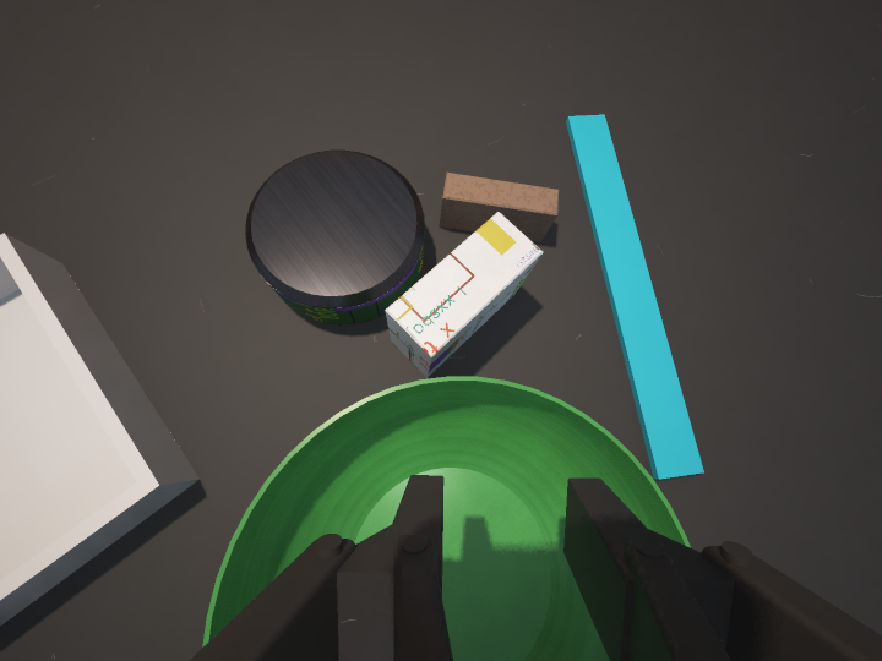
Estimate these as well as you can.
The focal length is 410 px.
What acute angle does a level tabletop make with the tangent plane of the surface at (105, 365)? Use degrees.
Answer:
about 90 degrees
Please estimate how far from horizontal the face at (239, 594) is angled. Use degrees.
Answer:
about 80 degrees
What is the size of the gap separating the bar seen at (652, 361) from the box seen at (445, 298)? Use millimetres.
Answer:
about 53 millimeters
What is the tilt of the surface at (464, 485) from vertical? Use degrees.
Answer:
about 90 degrees
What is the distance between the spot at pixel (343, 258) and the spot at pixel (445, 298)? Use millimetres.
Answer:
about 54 millimeters
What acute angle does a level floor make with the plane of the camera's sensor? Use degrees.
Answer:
about 16 degrees
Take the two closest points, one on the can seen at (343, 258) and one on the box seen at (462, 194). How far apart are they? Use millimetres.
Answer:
about 12 millimeters
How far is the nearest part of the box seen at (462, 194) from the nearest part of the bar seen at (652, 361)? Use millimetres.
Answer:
about 29 millimeters
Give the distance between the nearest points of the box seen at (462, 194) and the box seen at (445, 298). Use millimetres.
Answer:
about 17 millimeters
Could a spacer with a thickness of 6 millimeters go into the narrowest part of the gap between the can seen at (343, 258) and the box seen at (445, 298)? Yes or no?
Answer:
yes
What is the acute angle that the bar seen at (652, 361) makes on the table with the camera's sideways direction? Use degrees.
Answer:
about 83 degrees
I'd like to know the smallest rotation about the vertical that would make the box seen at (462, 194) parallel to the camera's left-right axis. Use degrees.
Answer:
about 7 degrees
